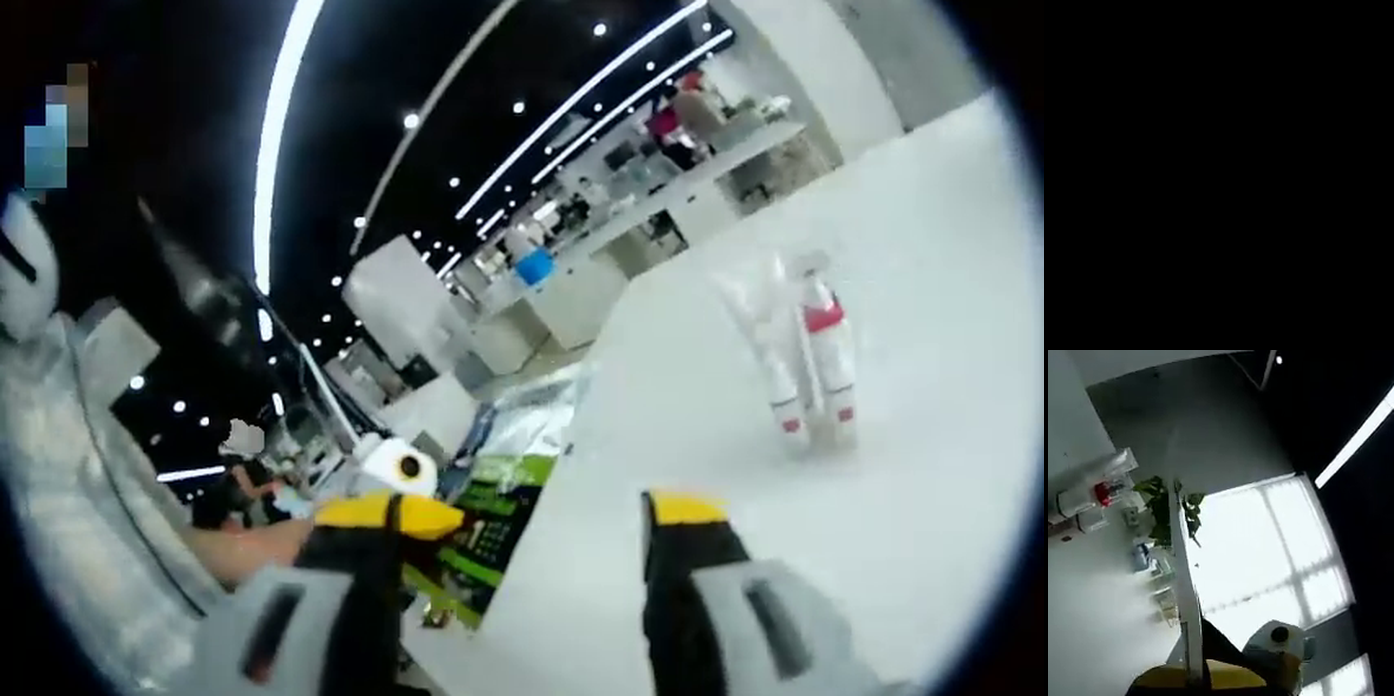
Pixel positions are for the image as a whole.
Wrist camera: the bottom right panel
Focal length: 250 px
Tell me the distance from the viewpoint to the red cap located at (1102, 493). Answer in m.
0.318 m
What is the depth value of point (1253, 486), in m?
2.800 m
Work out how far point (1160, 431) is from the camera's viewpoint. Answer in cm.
280.2 cm
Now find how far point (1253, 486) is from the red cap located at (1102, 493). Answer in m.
2.567 m
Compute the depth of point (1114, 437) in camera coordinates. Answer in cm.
270.7 cm
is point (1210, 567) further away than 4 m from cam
no
